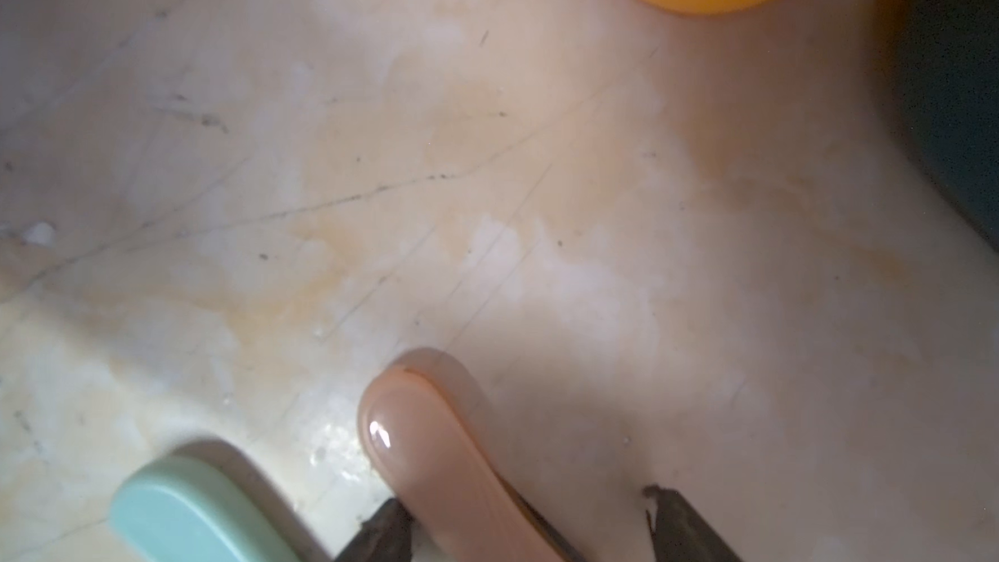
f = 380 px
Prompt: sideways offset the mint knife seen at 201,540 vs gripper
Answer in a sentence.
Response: The lateral shift required before the jaws line up with the mint knife seen at 201,540 is 7.8 cm left.

